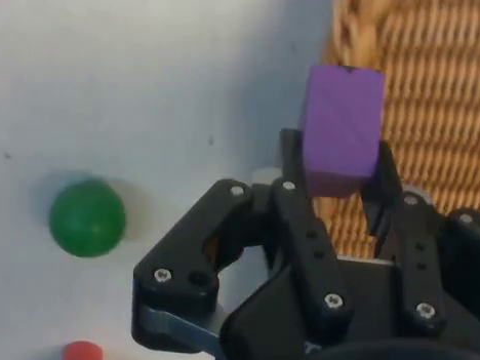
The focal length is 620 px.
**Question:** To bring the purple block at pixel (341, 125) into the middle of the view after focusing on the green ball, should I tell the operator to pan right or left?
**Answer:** Right.

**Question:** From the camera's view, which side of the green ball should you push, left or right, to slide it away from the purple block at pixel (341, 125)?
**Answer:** Right.

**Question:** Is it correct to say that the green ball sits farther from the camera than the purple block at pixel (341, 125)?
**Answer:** Yes.

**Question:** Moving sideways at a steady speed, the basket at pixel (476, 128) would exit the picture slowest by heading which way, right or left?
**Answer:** Left.

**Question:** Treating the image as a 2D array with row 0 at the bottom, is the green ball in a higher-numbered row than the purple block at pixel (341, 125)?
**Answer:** No.

